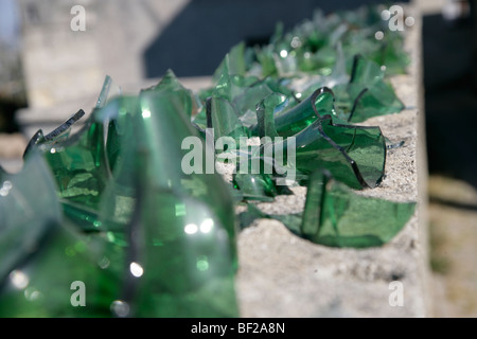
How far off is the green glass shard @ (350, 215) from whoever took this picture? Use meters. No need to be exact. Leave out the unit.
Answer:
0.49
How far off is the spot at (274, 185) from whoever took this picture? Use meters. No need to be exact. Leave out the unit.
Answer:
0.55
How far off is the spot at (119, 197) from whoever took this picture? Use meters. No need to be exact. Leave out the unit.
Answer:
0.46
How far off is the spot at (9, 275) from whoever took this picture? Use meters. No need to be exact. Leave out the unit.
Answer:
0.41
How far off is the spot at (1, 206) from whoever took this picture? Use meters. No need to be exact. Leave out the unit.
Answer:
0.46
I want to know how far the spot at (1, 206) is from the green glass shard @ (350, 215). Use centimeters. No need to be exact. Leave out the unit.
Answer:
19
